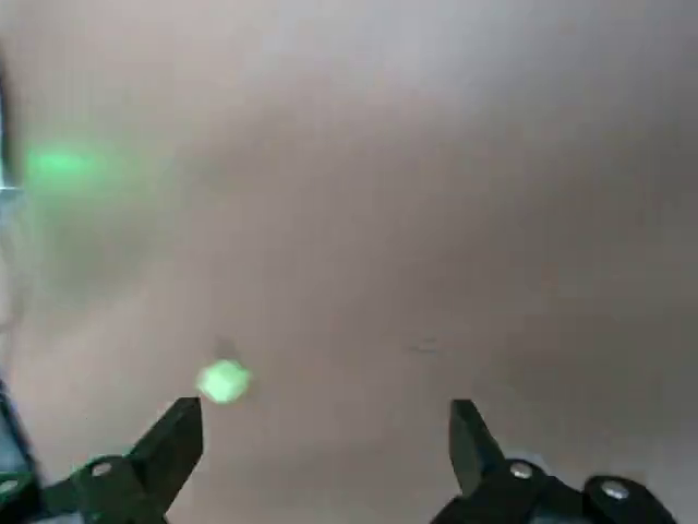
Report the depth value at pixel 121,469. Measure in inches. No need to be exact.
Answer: 4
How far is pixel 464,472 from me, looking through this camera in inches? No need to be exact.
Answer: 5
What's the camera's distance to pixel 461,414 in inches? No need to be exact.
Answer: 5
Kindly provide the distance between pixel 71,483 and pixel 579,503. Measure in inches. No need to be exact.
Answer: 4
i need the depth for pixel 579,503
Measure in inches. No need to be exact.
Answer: 4
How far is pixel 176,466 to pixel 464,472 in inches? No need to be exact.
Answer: 3
